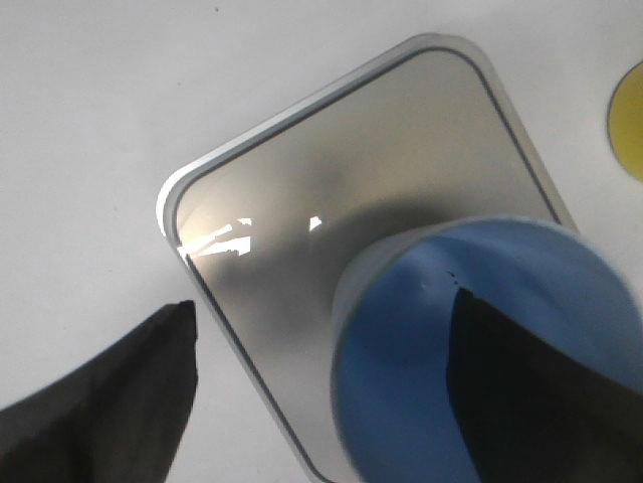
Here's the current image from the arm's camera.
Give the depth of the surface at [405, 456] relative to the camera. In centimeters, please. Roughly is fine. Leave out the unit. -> 13
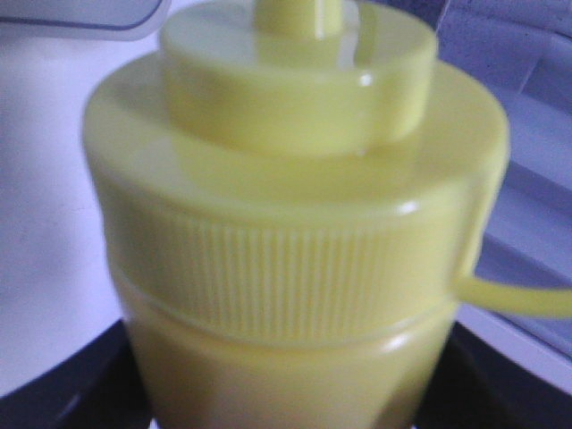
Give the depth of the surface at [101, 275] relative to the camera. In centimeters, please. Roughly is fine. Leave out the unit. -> 29
